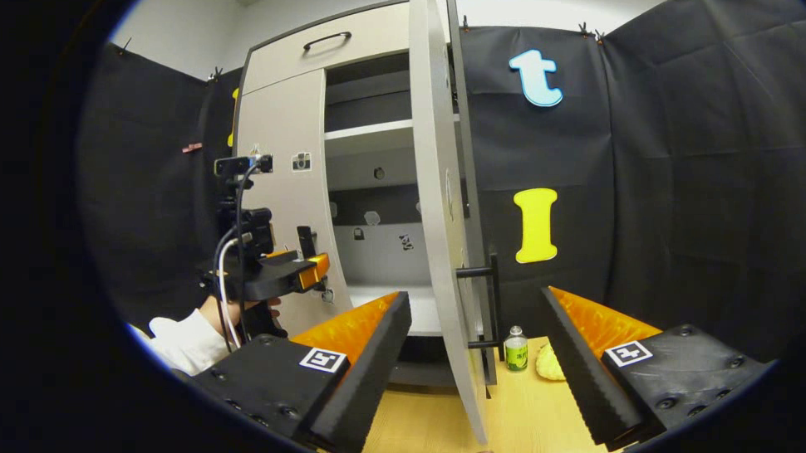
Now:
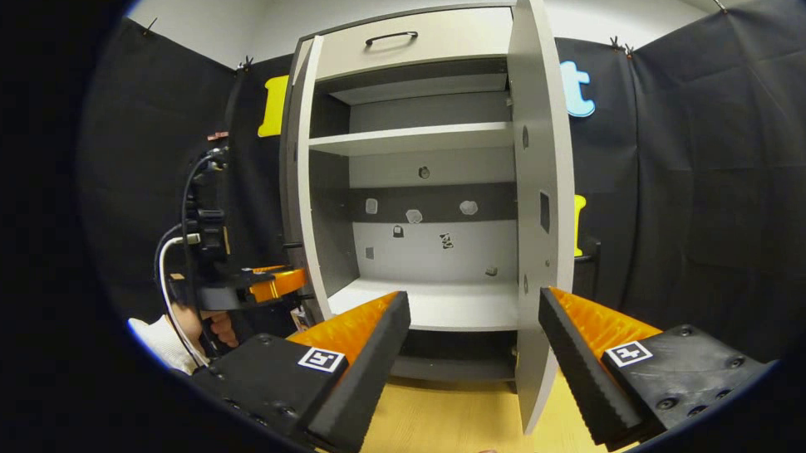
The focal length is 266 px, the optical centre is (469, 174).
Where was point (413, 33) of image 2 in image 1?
[346, 33]
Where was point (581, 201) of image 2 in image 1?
[551, 194]
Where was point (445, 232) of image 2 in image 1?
[404, 233]
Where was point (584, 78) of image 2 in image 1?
[550, 66]
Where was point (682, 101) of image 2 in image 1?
[656, 85]
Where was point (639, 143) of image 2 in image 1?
[613, 131]
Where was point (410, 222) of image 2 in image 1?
[369, 224]
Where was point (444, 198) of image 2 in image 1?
[400, 198]
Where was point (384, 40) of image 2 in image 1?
[320, 43]
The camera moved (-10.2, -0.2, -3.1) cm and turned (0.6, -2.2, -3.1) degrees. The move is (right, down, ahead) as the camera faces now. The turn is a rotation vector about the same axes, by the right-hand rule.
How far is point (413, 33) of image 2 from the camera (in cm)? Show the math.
Same point in image 1: (346, 33)
Lens distortion: too large to triangulate
Depth ~ 48.4 cm
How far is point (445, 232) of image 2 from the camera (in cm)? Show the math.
Same point in image 1: (404, 233)
Lens distortion: too large to triangulate
Depth ~ 79.9 cm
